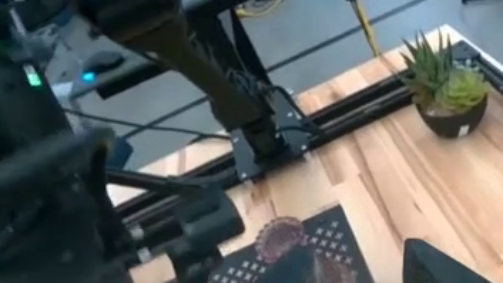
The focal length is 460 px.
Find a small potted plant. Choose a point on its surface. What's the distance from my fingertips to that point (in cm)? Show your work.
Where the fingertips would meet: pixel (363, 258), depth ≈ 10.9 cm
Small potted plant: pixel (450, 87), depth ≈ 63.8 cm
Forward = object depth − fingertip depth = 63.8 − 10.9 = 52.9 cm
Right of the fingertips ≈ 17.3 cm
Down from the fingertips ≈ -14.7 cm
Distance = √(forward² + right² + down²) = √(52.9² + 17.3² + (-14.7)²) = 57.6 cm
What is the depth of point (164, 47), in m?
0.498
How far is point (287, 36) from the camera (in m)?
3.135
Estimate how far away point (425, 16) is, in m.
2.756
